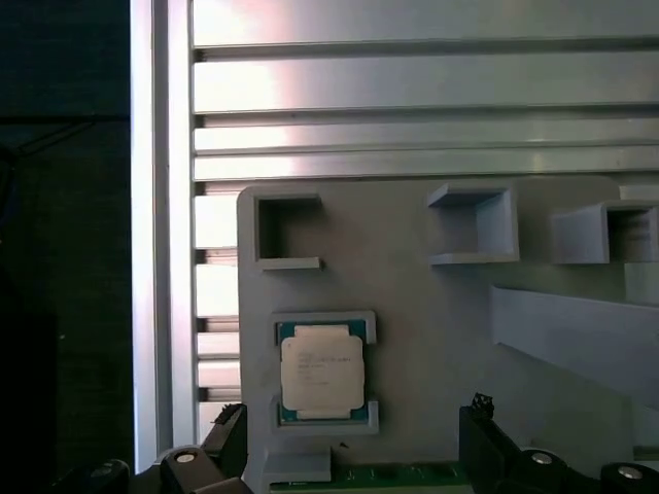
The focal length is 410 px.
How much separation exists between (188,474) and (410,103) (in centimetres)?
21.5

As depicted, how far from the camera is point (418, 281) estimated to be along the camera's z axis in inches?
9.01

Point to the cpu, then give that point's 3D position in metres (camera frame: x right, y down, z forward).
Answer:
(320, 376), at (-0.004, 0.064, 0.212)

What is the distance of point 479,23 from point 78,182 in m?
1.147

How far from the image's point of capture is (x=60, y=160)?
109.5 centimetres

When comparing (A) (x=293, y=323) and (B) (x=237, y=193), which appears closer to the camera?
(A) (x=293, y=323)

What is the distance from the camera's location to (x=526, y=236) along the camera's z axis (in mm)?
230

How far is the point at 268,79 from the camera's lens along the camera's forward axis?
24.0 centimetres

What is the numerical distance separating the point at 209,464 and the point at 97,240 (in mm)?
1149

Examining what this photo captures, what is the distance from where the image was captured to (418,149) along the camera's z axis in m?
0.238

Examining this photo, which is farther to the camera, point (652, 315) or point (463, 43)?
point (463, 43)

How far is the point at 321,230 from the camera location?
0.759 ft

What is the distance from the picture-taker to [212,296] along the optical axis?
0.778 ft

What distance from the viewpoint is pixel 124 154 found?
1092 mm

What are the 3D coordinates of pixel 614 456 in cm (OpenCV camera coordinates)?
(16.0, 11.4, 22.6)

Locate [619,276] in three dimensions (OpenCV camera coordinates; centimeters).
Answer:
(16.5, 1.4, 22.9)

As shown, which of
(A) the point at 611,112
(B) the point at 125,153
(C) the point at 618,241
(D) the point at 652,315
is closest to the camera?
(D) the point at 652,315

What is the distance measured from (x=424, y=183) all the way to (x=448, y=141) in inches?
1.22
